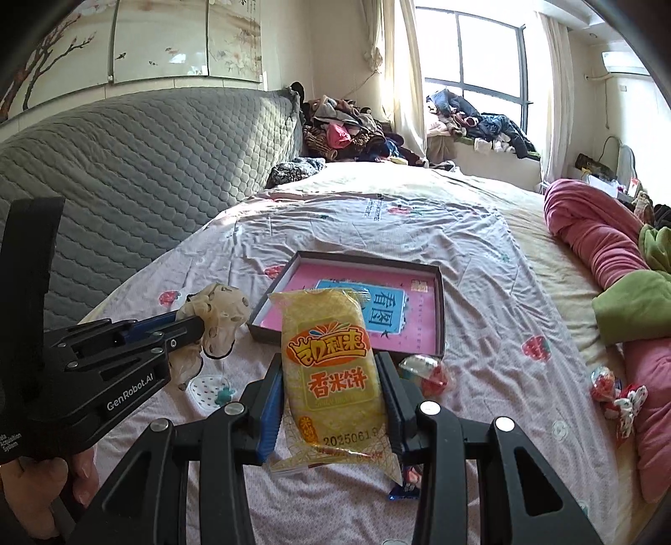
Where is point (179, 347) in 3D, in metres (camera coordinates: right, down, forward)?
(-0.106, 0.037, 0.153)

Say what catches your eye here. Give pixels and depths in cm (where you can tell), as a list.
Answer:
- pink quilt (595,239)
- grey padded headboard (126,176): 52.3 cm
- yellow rice-cracker packet (331,365): 10.3 cm

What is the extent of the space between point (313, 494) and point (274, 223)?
70.7 centimetres

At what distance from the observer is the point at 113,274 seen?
0.53 m

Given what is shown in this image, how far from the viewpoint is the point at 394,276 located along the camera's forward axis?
1.682 ft

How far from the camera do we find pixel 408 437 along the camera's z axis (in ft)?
0.22

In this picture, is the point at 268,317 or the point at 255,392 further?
the point at 268,317

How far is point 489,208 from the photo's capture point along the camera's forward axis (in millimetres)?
839

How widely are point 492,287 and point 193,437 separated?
558 millimetres

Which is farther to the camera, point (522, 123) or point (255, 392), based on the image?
point (522, 123)

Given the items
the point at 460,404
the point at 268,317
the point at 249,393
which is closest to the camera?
the point at 249,393

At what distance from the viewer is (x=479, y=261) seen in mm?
542

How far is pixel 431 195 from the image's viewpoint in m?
0.97

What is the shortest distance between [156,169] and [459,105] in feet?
9.86

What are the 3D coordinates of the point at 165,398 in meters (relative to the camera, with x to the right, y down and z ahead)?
(-0.248, 0.155, 0.298)

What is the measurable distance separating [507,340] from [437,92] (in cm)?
308.5

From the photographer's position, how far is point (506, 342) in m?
0.35

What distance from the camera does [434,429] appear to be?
0.212 ft
